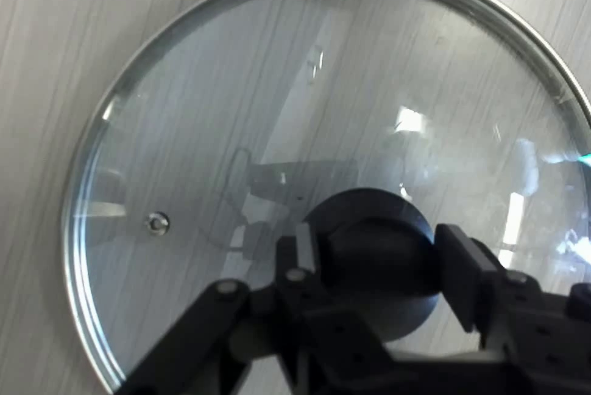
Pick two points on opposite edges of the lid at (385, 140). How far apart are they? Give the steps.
Actual size ≈ 23.9 cm
Endpoints: (64, 210), (586, 98)
Size in pixels = sqrt((586 - 64)^2 + (210 - 98)^2) = 534 px
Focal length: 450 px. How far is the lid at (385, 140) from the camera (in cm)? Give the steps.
Distance from the camera = focal length * actual size / size in pixels = 450 * 23.9 / 534 = 20.1 cm
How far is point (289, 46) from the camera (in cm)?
19.8
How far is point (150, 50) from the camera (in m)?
0.192
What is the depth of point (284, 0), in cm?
19.5
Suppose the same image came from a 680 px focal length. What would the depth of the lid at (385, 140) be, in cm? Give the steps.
Distance from the camera = focal length * actual size / size in pixels = 680 * 23.9 / 534 = 30.4 cm
